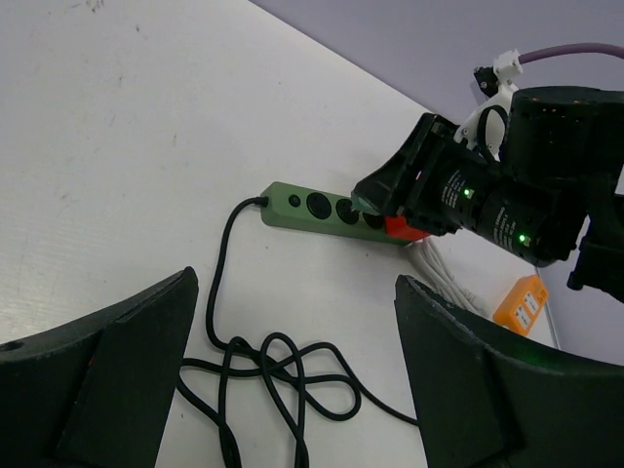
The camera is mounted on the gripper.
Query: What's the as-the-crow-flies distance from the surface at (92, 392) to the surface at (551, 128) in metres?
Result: 0.266 m
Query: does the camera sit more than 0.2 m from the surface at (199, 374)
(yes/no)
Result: yes
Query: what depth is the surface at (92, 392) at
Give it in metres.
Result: 0.077 m
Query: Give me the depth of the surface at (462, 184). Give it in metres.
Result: 0.316 m
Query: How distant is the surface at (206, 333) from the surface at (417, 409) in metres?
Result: 0.287 m
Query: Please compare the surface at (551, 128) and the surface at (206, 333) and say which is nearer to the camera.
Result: the surface at (551, 128)
